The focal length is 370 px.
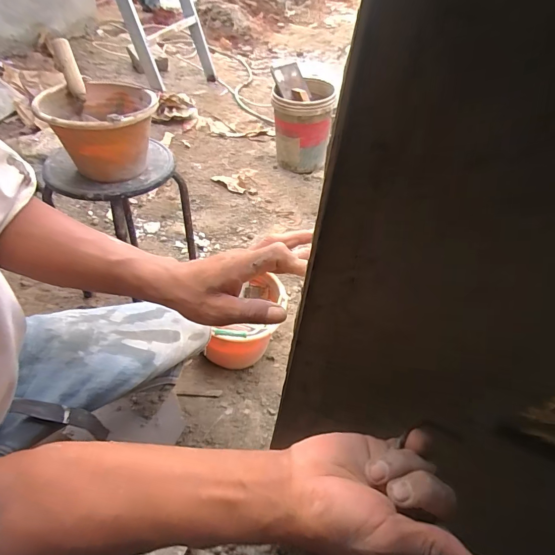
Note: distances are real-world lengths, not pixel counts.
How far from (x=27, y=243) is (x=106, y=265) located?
9.2 cm

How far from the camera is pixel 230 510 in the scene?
0.847 feet

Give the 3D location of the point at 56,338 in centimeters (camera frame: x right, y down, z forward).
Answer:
(-32.8, 9.0, 54.7)

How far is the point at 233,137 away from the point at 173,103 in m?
0.401

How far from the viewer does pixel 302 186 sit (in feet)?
6.040

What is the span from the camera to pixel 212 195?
5.653ft

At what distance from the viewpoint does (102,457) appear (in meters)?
0.300

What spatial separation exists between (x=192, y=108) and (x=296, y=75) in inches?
25.77

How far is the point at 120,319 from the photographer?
0.612 metres

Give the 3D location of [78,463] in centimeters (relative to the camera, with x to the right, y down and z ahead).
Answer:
(-15.9, 14.8, 29.4)

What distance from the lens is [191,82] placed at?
8.389 ft

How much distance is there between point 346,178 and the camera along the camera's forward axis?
22.3cm

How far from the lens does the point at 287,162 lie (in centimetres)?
193.5

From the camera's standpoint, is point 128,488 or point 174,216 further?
point 174,216

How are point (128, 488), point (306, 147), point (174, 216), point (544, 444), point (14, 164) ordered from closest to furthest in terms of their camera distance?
point (128, 488)
point (544, 444)
point (14, 164)
point (174, 216)
point (306, 147)

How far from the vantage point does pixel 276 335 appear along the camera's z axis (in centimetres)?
122.0

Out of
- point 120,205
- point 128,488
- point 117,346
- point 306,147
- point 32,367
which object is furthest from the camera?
point 306,147

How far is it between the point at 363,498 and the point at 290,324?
39.95 inches

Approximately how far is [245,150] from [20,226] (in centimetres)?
174.7

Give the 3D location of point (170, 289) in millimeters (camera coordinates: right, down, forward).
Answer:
(-105, 12, 363)

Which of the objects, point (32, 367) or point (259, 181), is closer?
point (32, 367)

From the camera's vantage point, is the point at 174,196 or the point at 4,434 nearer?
the point at 4,434

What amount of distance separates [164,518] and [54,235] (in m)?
0.297
